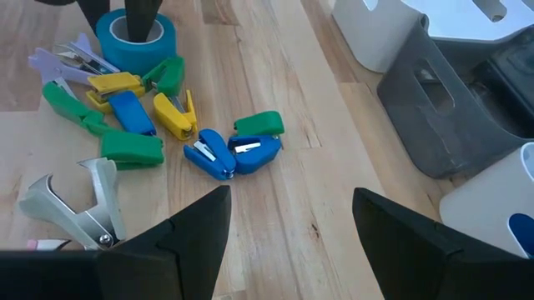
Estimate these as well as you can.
What is the projected distance from the fingertips to the blue tape roll along the approach direction?
[a] 1.011 meters
[b] 0.133 meters
[c] 0.261 meters
[d] 0.514 meters
b

For a straight-on approach to the blue tape roll, what lateral and vertical repositioning does the gripper need first?
[a] right 0.117 meters; up 0.050 meters
[b] left 0.117 meters; down 0.050 meters
[c] right 0.117 meters; down 0.050 meters
[d] left 0.117 meters; up 0.050 meters
d

